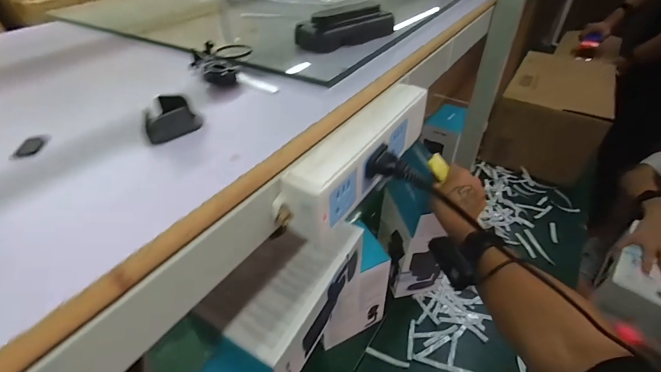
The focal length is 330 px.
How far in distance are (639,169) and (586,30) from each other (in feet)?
2.708

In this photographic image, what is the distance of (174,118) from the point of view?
21.3 centimetres

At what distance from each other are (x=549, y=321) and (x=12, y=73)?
1.843 ft

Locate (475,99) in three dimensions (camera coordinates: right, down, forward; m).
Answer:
(0.275, -0.163, 0.617)

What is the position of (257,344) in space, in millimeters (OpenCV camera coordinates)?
(-86, 184, 379)

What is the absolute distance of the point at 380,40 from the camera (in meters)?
0.334

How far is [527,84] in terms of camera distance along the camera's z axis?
1.047 m

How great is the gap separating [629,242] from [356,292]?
631 millimetres

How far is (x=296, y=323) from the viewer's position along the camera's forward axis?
0.400 metres

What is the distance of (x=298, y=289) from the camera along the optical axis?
1.408ft

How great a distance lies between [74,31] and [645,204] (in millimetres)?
1090

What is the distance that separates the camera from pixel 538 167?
117.4cm

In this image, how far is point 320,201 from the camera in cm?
19.8

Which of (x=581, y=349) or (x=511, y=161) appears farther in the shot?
(x=511, y=161)

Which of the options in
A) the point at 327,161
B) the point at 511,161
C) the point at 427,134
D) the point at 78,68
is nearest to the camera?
the point at 327,161

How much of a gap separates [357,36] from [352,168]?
0.555 ft

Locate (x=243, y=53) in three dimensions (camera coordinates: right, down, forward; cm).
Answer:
(-8.5, -12.9, 31.6)

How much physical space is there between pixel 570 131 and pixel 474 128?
0.592m

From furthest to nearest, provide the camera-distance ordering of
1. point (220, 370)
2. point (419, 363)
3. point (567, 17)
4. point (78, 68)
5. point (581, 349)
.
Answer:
point (567, 17), point (419, 363), point (220, 370), point (78, 68), point (581, 349)

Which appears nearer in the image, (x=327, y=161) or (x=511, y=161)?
(x=327, y=161)

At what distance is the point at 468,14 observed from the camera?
430 millimetres

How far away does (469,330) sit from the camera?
28.04 inches

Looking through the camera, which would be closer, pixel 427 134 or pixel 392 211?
pixel 392 211
